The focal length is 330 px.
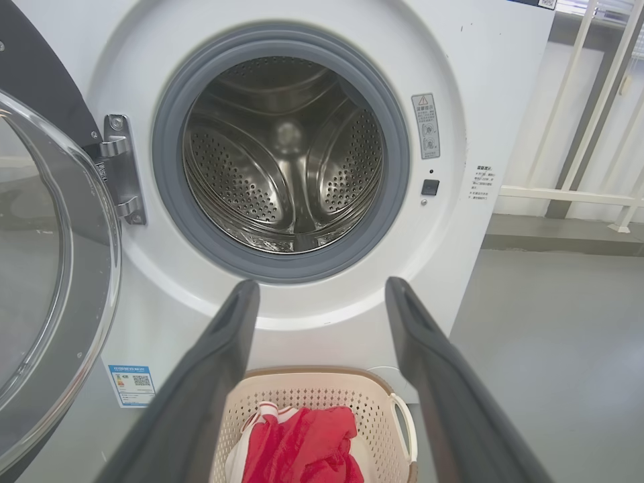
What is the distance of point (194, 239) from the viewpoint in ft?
1.502

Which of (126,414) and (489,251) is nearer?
(126,414)

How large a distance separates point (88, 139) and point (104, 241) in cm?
12.4

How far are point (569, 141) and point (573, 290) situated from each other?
0.695 m

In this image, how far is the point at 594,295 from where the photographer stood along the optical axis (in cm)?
109.4

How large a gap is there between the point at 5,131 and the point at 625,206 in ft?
6.740

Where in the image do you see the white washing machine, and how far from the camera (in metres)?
(495, 101), 0.383 metres

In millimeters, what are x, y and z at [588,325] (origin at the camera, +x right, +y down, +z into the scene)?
(785, 247, 945)

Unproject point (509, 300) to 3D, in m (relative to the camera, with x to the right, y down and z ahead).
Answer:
(0.604, 0.191, 1.050)

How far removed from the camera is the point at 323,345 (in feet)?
1.798

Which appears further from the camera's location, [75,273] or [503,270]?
[503,270]

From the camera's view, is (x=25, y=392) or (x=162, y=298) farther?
(x=162, y=298)

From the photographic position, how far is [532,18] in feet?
1.125

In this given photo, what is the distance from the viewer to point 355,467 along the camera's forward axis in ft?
1.634

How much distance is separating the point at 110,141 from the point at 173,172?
75mm

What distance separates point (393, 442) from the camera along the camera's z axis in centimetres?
49.4

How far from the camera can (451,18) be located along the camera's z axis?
0.338 metres

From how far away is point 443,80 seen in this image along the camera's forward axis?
0.379 meters

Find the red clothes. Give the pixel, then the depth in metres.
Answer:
[302,450], 0.455 metres

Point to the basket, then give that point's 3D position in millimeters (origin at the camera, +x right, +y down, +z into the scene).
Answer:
[382,402], at (98, 265, 538)
